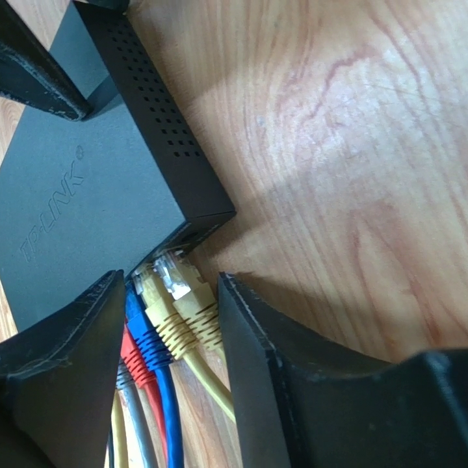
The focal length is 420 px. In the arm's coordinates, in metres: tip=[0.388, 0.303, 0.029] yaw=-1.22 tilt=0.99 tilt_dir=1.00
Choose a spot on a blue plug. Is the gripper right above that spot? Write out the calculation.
Blue plug: pixel (143, 327)
Where the gripper would land: (179, 279)
Offset right in the image ≈ -0.015 m
Offset up in the image ≈ -0.020 m
Image right, in the arm's axes = (cos(yaw), sin(yaw)) = (cos(-1.22), sin(-1.22)) = (0.344, -0.939)
Image up, in the arm's axes = (-sin(yaw), cos(yaw)) = (0.939, 0.344)
Move = offset right × image right + offset up × image up = -0.015 × (0.344, -0.939) + (-0.020) × (0.939, 0.344) = (-0.024, 0.007) m
Target = tip + move = (0.388, 0.303) + (-0.024, 0.007) = (0.364, 0.310) m
Distance to move = √((-0.024)² + 0.007²) = 0.025 m
Lined up (within 0.02 m)? 0.025 ≥ 0.02, so no
